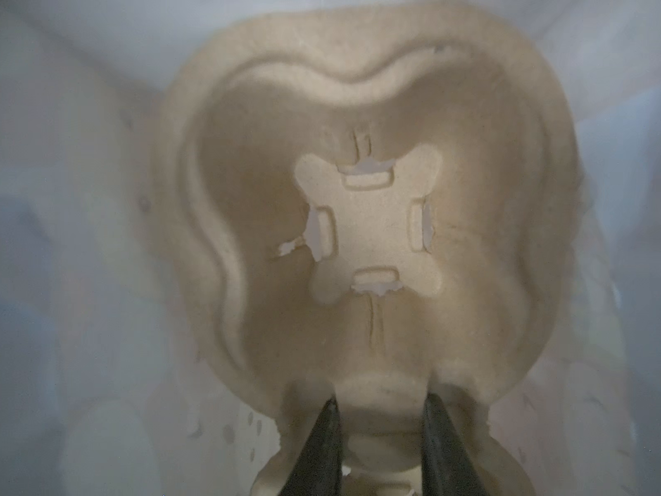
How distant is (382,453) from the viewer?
0.217 feet

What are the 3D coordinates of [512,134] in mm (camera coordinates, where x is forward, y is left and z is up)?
(67, -47, 27)

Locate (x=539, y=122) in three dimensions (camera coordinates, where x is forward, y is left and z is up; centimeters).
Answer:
(6.3, -5.1, 2.8)

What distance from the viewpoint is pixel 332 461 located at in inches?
2.35

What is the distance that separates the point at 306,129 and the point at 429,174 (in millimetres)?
43

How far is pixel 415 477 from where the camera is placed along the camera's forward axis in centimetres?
6.0

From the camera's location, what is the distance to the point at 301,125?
0.080 meters

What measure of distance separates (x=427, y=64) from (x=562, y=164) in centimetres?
4.0

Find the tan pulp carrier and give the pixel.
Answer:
(377, 223)

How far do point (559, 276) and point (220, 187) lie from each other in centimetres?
9.1

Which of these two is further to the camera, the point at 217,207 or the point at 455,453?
the point at 217,207

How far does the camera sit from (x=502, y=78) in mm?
61

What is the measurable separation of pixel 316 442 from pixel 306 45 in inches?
3.22

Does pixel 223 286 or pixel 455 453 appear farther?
pixel 223 286

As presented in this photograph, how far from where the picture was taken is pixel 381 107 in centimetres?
7.2

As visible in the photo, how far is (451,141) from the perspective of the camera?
8.0 centimetres

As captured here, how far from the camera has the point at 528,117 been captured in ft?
0.210
